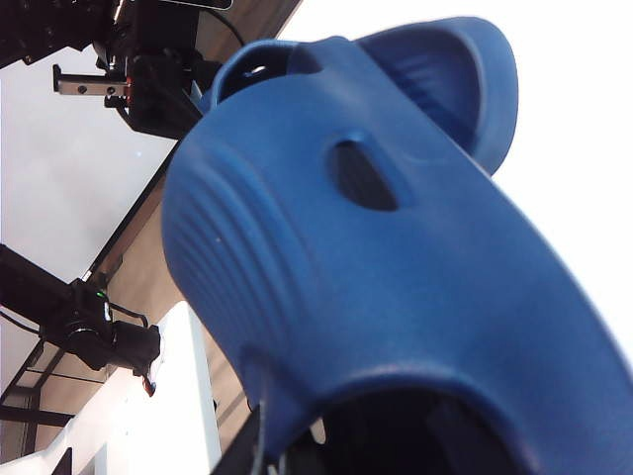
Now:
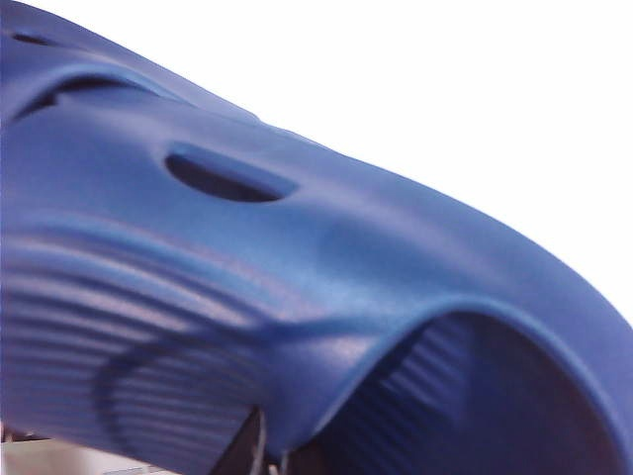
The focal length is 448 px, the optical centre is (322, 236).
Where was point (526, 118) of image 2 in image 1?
out of view
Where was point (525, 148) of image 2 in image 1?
out of view
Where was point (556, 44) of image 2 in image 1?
out of view
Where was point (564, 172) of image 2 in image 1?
out of view
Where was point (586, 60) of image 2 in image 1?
out of view
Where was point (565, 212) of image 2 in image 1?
out of view
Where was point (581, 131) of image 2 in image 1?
out of view
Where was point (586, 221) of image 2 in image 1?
out of view
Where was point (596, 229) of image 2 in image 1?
out of view
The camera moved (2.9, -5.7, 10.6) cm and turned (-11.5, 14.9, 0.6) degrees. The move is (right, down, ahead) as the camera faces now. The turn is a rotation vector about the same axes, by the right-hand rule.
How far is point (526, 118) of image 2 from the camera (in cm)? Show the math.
Same point in image 1: out of view, so can't triangulate
Depth by eye ≈ 20.0 cm
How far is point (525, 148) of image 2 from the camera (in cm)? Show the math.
Same point in image 1: out of view, so can't triangulate
Depth by eye ≈ 19.8 cm
